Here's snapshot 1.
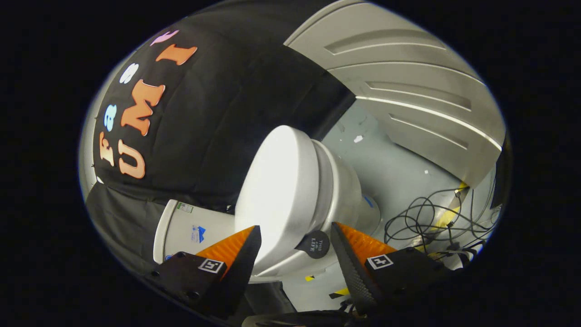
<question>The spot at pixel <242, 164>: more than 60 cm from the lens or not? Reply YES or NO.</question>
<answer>YES</answer>
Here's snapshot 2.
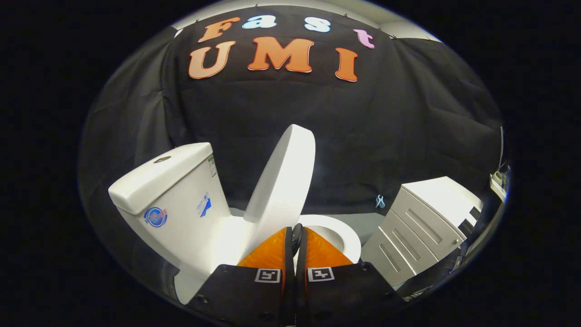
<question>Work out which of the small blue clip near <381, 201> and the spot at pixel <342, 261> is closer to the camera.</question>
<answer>Of the small blue clip near <381, 201> and the spot at pixel <342, 261>, the camera is closer to the spot at pixel <342, 261>.</answer>
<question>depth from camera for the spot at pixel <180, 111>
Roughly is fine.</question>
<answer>The distance between the lens and the spot at pixel <180, 111> is 75 cm.</answer>
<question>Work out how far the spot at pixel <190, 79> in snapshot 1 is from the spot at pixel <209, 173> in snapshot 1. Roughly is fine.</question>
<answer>A string stretched from the spot at pixel <190, 79> in snapshot 1 to the spot at pixel <209, 173> in snapshot 1 would measure 78 cm.</answer>
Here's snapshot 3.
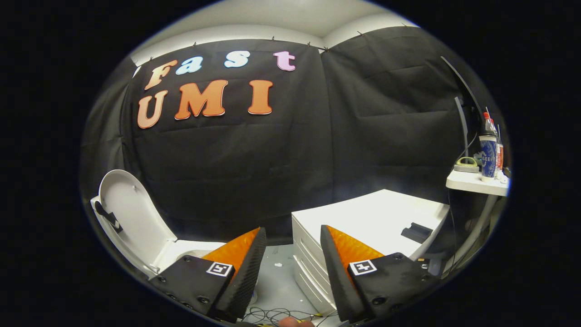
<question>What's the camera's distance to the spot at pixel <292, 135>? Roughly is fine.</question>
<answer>The camera sees the spot at pixel <292, 135> at a depth of 110 cm.</answer>
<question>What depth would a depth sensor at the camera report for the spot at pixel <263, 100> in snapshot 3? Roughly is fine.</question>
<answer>The distance between the lens and the spot at pixel <263, 100> in snapshot 3 is 98 cm.</answer>
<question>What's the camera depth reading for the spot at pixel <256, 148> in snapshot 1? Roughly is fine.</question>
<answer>The scene depth at the spot at pixel <256, 148> in snapshot 1 is 100 cm.</answer>
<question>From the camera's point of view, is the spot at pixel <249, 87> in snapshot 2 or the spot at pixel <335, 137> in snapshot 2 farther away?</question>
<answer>Given the spot at pixel <335, 137> in snapshot 2 and the spot at pixel <249, 87> in snapshot 2, the farther one from the lens is the spot at pixel <335, 137> in snapshot 2.</answer>
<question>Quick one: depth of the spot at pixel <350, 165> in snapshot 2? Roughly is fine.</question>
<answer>From the lens, the spot at pixel <350, 165> in snapshot 2 is about 109 cm away.</answer>
